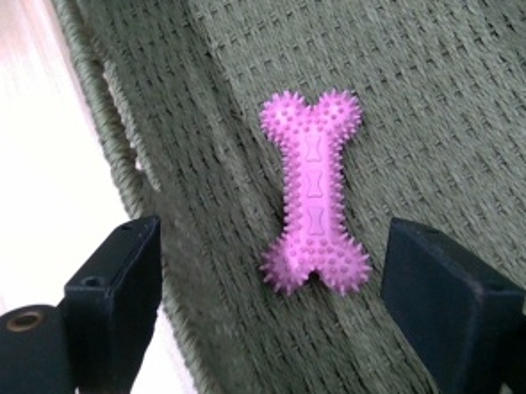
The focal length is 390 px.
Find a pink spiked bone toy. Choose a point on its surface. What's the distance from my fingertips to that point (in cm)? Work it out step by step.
Where the fingertips would meet: pixel (265, 236), depth ≈ 11.2 cm
Pink spiked bone toy: pixel (309, 129), depth ≈ 21.9 cm
Ahead = object depth − fingertip depth = 21.9 − 11.2 = 10.7 cm
Right of the fingertips ≈ 3.3 cm
Down from the fingertips ≈ -5.4 cm
Total distance = √(ahead² + right² + down²) = √(10.7² + 3.3² + (-5.4)²) = 12.4 cm
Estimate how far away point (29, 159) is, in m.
0.279
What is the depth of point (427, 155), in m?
0.236
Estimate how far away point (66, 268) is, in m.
0.259
